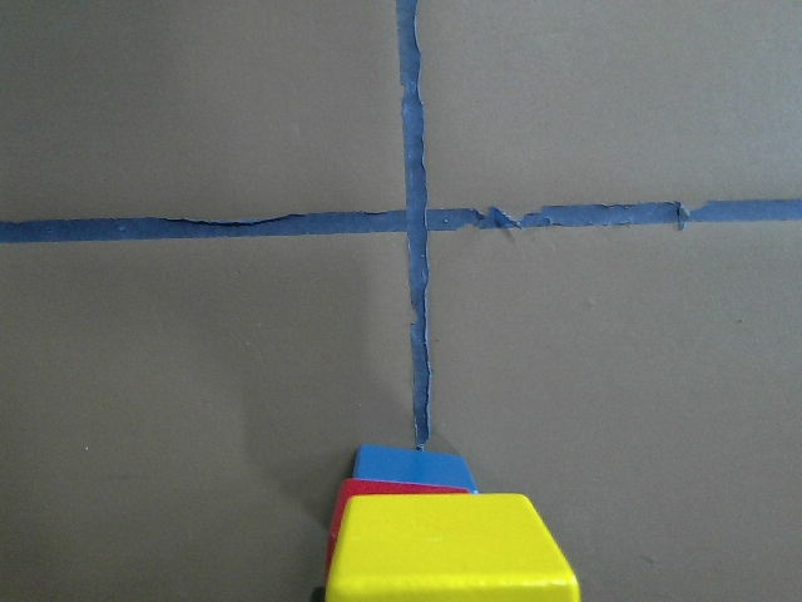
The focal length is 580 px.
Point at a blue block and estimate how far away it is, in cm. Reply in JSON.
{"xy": [380, 463], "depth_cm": 24.8}
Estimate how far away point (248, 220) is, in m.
0.267
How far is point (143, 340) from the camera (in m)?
0.266
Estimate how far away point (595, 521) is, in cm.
27.8
